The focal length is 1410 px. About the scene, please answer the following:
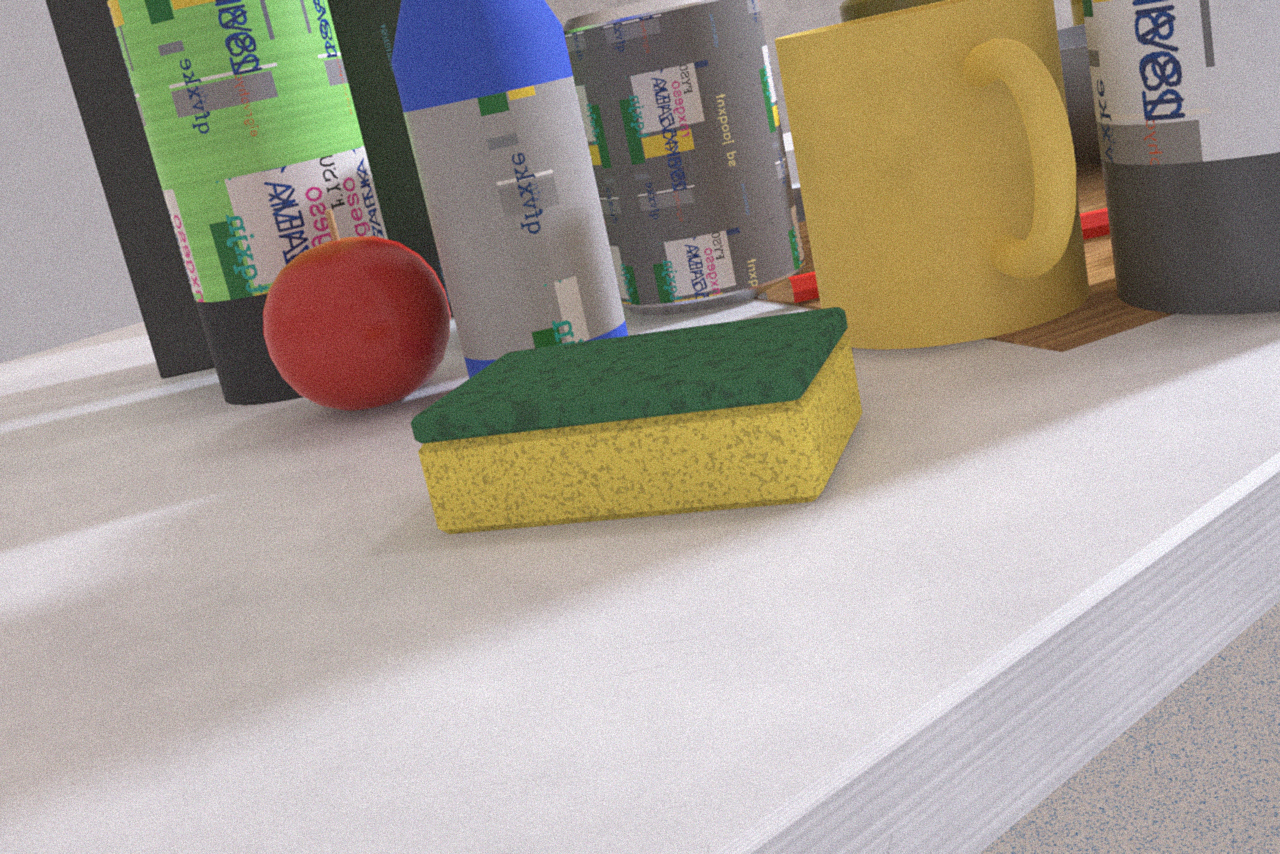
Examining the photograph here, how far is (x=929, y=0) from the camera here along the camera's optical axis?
1.715ft

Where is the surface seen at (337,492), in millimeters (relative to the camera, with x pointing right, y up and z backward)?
(-82, -18, -380)

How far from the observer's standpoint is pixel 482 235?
420 millimetres

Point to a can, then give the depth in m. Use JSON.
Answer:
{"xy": [686, 151], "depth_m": 0.494}

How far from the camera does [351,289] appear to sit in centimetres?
44.2

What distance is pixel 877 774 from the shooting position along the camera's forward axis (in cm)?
19.5

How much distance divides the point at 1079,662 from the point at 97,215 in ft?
12.445

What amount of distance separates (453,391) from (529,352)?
0.033 metres

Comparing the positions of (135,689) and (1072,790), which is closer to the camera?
(135,689)

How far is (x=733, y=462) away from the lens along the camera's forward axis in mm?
295

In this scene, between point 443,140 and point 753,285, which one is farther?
point 753,285

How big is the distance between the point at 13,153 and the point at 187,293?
3265 mm

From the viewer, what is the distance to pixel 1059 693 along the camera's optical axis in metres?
0.222

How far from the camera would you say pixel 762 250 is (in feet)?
1.671

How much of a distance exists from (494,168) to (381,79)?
0.203 metres

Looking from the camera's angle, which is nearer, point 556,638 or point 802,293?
point 556,638

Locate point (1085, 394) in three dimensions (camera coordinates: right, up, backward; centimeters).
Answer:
(10.4, 0.8, -32.7)

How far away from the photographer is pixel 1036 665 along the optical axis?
217 mm
